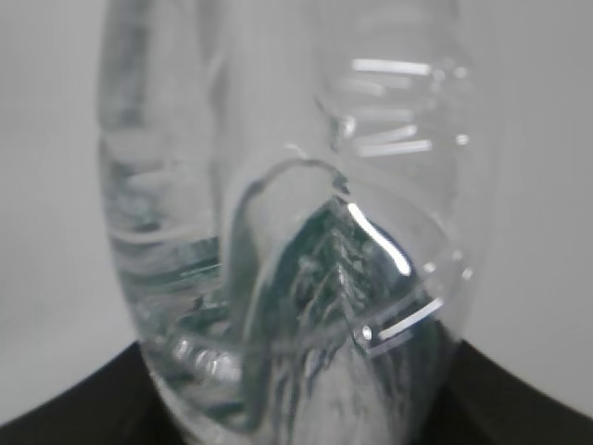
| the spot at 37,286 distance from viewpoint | 25.4 cm |
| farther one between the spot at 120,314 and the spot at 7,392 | the spot at 120,314 |
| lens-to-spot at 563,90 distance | 30.7 cm |
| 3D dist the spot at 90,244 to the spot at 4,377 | 8.8 cm |
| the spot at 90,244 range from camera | 29.2 cm |
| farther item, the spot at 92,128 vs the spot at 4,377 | the spot at 92,128 |
